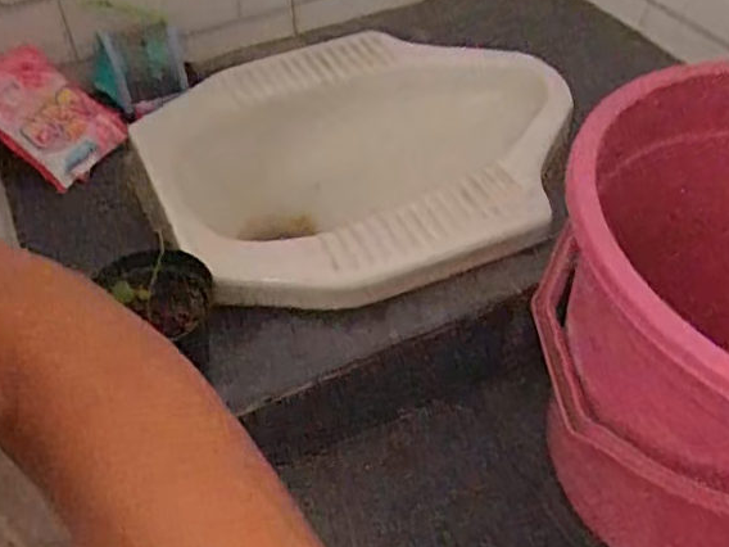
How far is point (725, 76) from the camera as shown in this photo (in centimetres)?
57.9

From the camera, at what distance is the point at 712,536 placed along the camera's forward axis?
56.6 cm

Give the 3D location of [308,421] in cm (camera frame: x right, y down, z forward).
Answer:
(-4.7, 12.5, 62.8)

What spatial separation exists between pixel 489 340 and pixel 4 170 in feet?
1.60

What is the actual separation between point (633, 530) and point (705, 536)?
0.182ft

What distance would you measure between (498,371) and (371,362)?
0.377 ft

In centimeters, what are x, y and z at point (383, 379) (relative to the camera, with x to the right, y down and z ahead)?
(1.6, 9.1, 64.5)

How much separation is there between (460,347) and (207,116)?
1.182 feet

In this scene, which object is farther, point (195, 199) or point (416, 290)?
point (195, 199)

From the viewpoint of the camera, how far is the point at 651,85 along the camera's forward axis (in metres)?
0.56

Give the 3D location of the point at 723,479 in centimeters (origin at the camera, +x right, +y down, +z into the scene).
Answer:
(21.6, 12.4, 45.4)

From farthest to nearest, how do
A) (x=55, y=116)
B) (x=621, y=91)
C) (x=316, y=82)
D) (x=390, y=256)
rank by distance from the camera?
(x=316, y=82) → (x=55, y=116) → (x=390, y=256) → (x=621, y=91)

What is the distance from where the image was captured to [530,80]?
799 mm

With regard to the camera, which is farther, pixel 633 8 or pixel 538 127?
pixel 633 8

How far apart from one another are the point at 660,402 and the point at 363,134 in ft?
1.61

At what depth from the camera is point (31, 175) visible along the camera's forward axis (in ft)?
2.38

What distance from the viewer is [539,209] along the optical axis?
70.1 centimetres

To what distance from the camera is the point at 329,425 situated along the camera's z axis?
24.90 inches

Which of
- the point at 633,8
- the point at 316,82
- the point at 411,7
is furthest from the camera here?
the point at 633,8

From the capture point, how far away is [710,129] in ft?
1.99

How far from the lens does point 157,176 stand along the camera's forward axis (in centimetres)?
83.5

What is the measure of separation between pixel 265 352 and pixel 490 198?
25.5cm

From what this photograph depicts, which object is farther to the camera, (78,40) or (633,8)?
(633,8)
